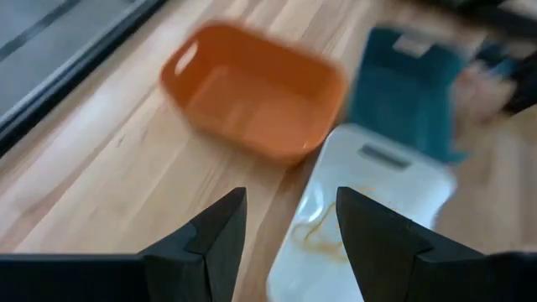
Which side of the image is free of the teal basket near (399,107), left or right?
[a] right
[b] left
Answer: [b]
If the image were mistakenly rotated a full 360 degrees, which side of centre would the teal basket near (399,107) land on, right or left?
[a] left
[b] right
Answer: [b]
